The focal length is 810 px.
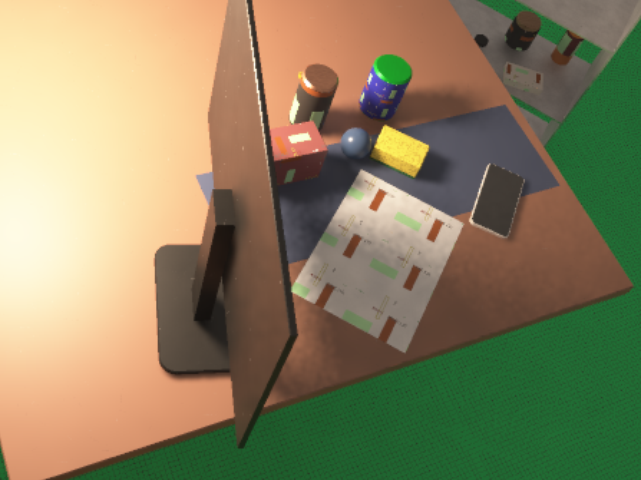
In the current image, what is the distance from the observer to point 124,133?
1.400 metres

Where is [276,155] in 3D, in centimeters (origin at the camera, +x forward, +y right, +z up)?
(135.0, -7.4, 14.1)

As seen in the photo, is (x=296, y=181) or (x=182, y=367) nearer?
(x=182, y=367)

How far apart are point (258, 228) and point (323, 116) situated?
62.0 cm

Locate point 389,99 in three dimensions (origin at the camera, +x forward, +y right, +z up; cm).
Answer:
(149.9, 12.7, 25.9)

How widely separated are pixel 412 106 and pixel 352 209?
11.63 inches

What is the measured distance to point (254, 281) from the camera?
0.905 m

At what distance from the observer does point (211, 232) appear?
3.437ft

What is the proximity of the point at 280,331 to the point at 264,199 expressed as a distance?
0.494 feet

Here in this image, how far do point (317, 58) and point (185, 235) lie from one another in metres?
0.500

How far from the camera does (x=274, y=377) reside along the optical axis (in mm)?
826

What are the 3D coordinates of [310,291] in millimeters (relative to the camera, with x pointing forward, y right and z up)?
(1319, -16, -84)

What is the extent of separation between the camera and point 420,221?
1.448 meters

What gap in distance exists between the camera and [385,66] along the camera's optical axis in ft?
4.846

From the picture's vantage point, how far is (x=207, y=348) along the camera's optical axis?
1214mm

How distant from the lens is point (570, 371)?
2.321 m

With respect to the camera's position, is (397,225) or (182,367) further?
(397,225)

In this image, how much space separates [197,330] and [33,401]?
0.250 m

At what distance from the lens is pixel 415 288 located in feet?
4.492

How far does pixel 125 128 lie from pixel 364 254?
46.8 cm
